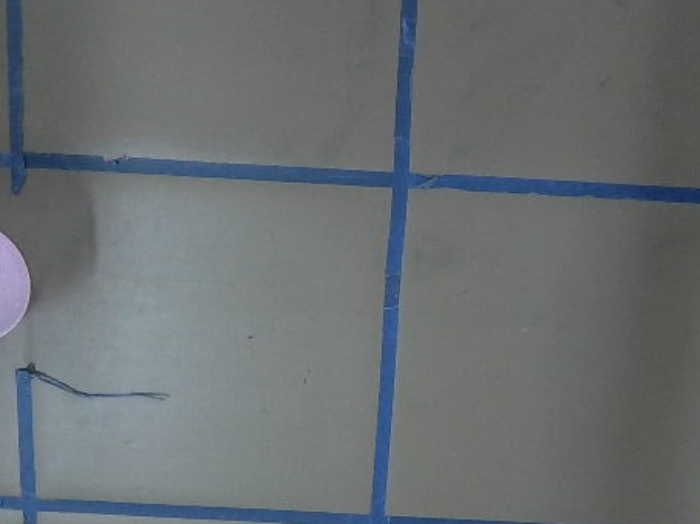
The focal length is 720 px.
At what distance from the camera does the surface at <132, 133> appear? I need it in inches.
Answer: The surface at <132, 133> sits about 18.5 in away.
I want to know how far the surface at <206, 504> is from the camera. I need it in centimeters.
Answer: The depth is 50.4 cm.
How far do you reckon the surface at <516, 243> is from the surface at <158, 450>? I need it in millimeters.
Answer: Straight line: 284 mm.
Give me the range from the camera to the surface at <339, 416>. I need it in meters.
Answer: Roughly 0.492 m from the viewpoint.
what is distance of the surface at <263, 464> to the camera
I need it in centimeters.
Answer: Looks like 49.9 cm.
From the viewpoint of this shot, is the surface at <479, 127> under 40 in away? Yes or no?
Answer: yes
